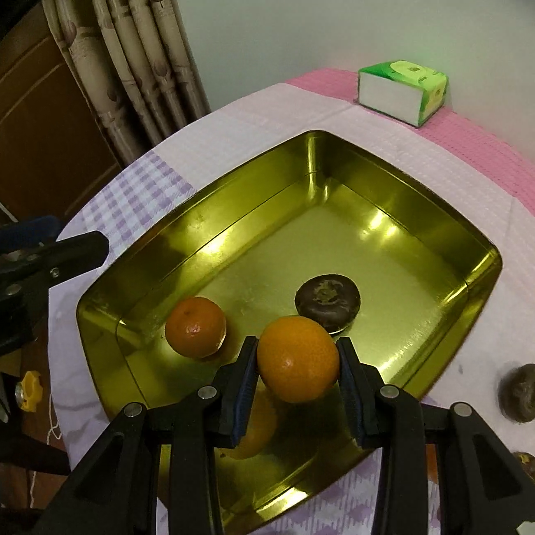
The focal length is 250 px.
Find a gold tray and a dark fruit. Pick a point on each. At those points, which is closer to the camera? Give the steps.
Gold tray: pixel (385, 173), depth: about 16.3 cm
Dark fruit: pixel (327, 303), depth: about 14.1 cm
Comparison: 14.1 < 16.3
Closer: dark fruit
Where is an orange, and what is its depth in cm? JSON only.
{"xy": [297, 358], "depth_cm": 9.7}
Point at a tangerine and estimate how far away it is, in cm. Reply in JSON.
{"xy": [195, 326], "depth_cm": 13.6}
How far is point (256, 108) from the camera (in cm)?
30.3
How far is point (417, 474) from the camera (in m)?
0.042
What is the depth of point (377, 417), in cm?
7.0
